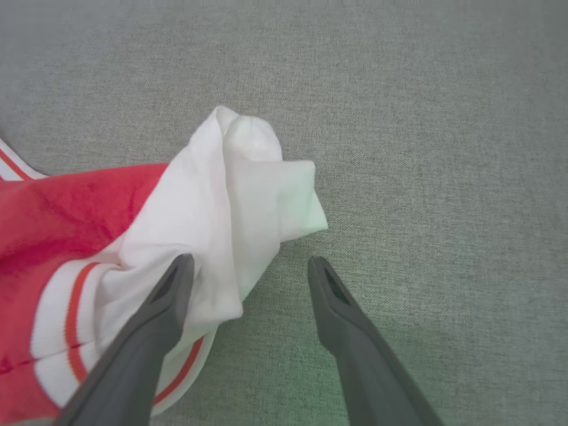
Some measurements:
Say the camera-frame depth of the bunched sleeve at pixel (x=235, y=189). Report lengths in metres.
About 0.11 m
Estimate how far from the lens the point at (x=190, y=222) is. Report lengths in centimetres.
About 11 cm
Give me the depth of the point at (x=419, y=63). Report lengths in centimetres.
About 20 cm
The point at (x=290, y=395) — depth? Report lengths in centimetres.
About 12 cm
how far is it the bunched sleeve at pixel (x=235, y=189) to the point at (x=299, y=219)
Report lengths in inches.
About 1 in
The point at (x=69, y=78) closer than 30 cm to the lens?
Yes
